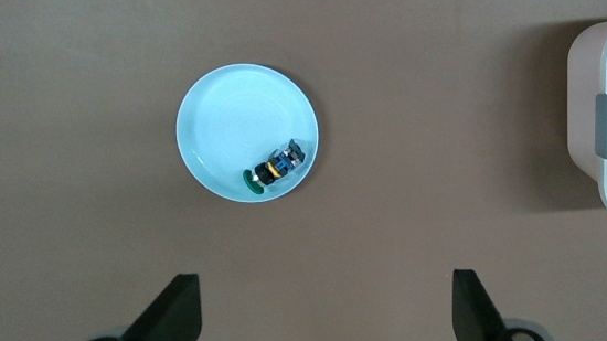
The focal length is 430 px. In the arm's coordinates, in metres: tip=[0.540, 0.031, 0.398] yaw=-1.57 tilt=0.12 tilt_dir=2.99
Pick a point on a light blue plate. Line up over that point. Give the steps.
Light blue plate: at (241, 110)
Where the gripper would land: (354, 103)
Error right in the image ~ -0.150 m
Error up in the image ~ -0.007 m
Image right, in the arm's axes = (cos(yaw), sin(yaw)) = (cos(-1.57), sin(-1.57)) = (0.001, -1.000)
Image up, in the arm's axes = (-sin(yaw), cos(yaw)) = (1.000, 0.001)
Move = error right * image right + error up * image up = -0.150 * (0.001, -1.000) + (-0.007) * (1.000, 0.001) = (-0.007, 0.150) m
Goal = tip + move = (0.540, 0.031) + (-0.007, 0.150) = (0.533, 0.181) m
Distance to move = sqrt((-0.007)**2 + 0.150**2) = 0.150 m
Lined up before moving (within 0.02 m)? 0.150 >= 0.02, so no
